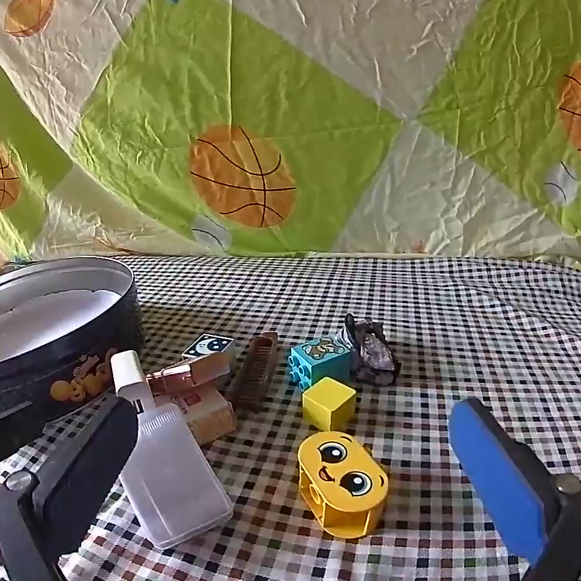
(1) At a constant speed, which of the yellow smiley block seen at (341, 482) or the brown comb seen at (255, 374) would the camera reach sooner if heading straight for it?
Solution: The yellow smiley block
(2) With only the camera's flash lighting them and equally reflective surfaces, which should I tell someone will look brighter, the yellow smiley block seen at (341, 482) or the brown comb?
Solution: The yellow smiley block
